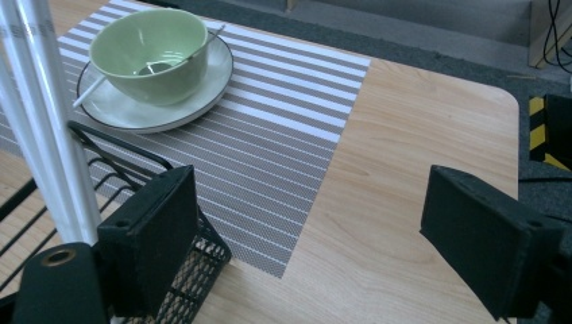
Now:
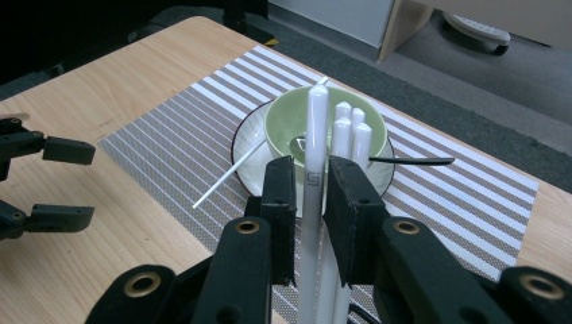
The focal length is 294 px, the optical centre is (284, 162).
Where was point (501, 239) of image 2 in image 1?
[335, 109]
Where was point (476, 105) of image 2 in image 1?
[384, 33]
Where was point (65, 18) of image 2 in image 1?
out of view
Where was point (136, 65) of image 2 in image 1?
out of view
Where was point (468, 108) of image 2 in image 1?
[377, 37]
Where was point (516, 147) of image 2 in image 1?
[422, 63]
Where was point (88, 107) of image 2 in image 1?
out of view
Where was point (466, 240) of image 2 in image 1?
[305, 117]
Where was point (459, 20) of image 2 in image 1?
out of view
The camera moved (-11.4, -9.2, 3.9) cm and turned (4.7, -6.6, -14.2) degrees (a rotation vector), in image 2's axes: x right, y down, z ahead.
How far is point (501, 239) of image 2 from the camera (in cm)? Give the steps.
In image 1: (335, 109)
Lens distortion: small
With the camera's turn undone = (335, 109) rotated by (-4.7, 6.6, 14.2) degrees = (379, 151)
Disparity in x = 379 - 501 = -122 px
Pixels from centre = 379 - 284 = 95 px
Depth = (focal length × move right - pixels from centre × move ahead) / disparity = (294 × (-11.4) - 95 × 3.9) / (-122) = (-3351.6 - 370.5) / (-122) = -3722.1 / (-122) = 30.5 cm
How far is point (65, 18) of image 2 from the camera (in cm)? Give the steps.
In image 1: out of view, so can't triangulate
Depth ≈ 121.5 cm
